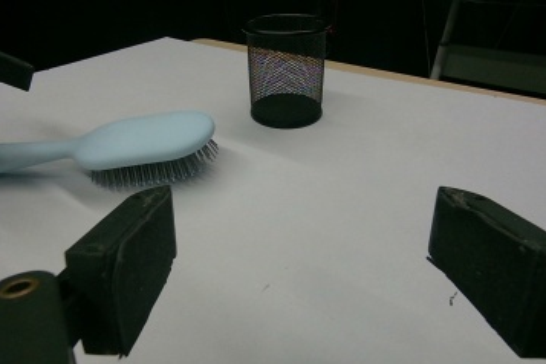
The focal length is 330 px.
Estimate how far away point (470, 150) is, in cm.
31.6
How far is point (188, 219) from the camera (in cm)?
24.8
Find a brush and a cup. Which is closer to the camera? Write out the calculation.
Brush: pixel (146, 150), depth: about 26.0 cm
Cup: pixel (286, 35), depth: about 29.5 cm
Compare the depths: 26.0 < 29.5
Closer to the camera: brush
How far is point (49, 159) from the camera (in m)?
0.280
